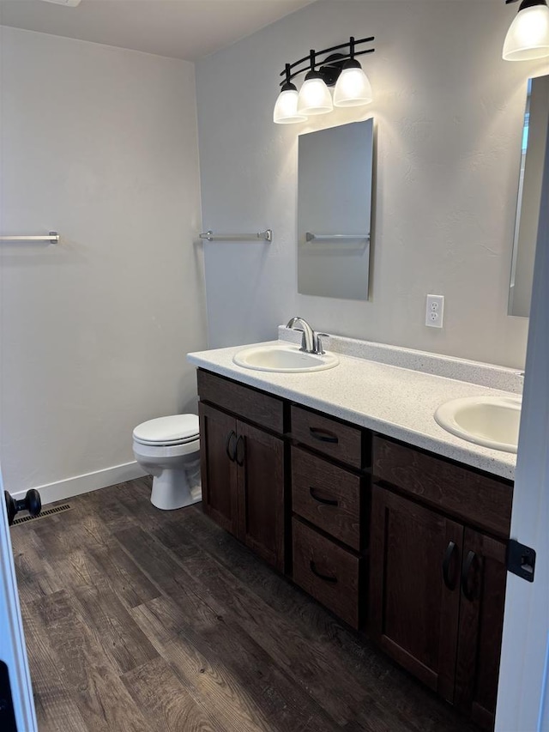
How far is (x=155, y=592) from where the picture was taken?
2.23 m

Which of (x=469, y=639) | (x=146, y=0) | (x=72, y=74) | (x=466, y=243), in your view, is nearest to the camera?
(x=469, y=639)

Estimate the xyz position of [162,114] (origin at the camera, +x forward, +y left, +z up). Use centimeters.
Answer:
(304, 61, 137)

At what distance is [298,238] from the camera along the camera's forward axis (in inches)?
102

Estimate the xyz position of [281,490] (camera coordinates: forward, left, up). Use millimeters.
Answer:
(2076, -27, -461)

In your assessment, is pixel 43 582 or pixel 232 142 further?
pixel 232 142

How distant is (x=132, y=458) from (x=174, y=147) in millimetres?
1790

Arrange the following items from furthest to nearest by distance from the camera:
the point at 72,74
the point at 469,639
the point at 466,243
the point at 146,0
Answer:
the point at 72,74, the point at 146,0, the point at 466,243, the point at 469,639

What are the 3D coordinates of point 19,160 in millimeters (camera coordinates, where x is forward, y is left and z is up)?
(2654, 1210, 972)

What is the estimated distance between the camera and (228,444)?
2.35 m

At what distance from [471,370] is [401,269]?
490 mm

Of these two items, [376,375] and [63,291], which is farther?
[63,291]

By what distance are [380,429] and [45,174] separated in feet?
7.02

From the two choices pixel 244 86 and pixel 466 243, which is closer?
pixel 466 243

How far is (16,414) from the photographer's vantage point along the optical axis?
283 cm

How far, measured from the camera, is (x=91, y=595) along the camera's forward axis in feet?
7.29

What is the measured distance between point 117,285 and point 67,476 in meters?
1.08

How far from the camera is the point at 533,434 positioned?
71cm

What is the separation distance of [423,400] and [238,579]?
1.11 meters

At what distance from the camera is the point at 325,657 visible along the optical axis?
1.86 meters

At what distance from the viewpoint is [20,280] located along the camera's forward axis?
2.73 meters

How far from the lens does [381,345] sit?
2.25m

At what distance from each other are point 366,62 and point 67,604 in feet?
7.85
